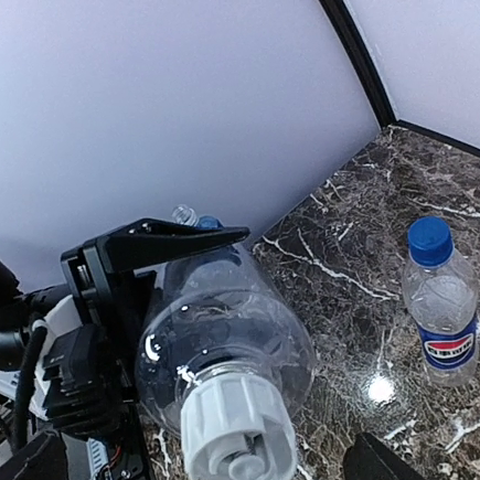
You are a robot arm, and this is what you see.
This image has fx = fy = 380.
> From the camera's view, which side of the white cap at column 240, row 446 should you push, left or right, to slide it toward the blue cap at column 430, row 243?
left
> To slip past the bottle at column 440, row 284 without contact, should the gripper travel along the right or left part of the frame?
left
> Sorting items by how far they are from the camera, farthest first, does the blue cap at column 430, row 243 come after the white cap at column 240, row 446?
no
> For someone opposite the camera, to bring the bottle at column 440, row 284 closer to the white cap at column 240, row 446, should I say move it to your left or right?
right
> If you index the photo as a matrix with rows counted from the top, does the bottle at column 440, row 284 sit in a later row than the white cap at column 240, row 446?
no
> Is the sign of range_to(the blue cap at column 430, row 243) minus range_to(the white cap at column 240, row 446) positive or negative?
positive
